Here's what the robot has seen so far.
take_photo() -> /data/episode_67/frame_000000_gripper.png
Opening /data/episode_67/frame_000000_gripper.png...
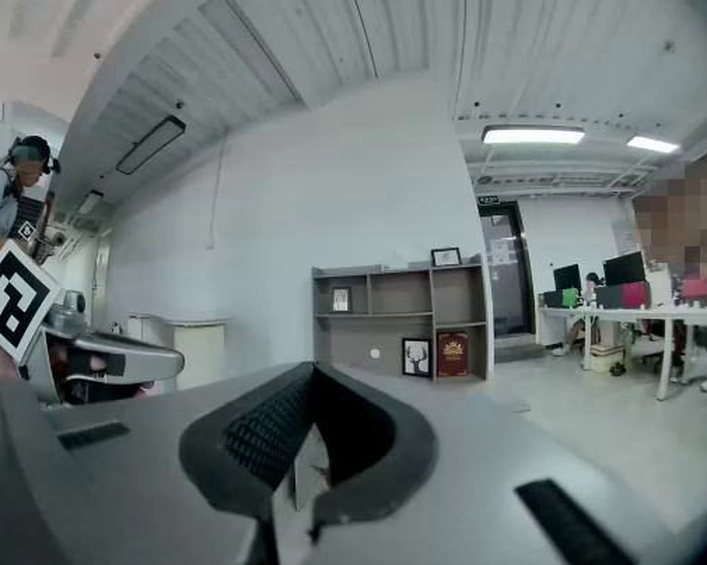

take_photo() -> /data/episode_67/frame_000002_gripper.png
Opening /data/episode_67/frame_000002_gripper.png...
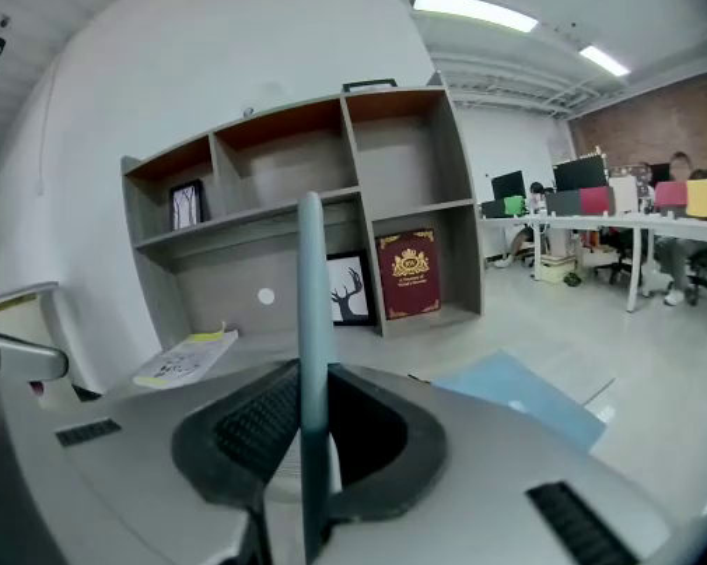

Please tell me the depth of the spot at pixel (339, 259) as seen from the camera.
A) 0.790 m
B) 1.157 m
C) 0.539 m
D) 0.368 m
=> C) 0.539 m
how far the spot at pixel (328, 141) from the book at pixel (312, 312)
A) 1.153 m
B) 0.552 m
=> B) 0.552 m
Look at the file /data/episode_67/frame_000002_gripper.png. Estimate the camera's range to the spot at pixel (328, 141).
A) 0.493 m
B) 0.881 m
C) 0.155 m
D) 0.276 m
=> A) 0.493 m
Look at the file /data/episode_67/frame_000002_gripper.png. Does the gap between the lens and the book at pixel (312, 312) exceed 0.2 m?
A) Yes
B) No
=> B) No
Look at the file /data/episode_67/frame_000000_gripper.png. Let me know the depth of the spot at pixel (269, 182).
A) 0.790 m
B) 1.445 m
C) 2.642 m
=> B) 1.445 m
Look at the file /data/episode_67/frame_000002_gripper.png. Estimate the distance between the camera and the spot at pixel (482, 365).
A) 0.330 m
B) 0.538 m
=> A) 0.330 m
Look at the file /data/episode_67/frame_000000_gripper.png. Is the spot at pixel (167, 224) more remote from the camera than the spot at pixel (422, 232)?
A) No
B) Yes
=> B) Yes
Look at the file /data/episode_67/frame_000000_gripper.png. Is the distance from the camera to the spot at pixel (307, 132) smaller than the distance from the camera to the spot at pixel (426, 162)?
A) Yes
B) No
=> B) No
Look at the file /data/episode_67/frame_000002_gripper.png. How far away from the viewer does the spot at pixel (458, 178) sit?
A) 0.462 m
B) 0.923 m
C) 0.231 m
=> A) 0.462 m
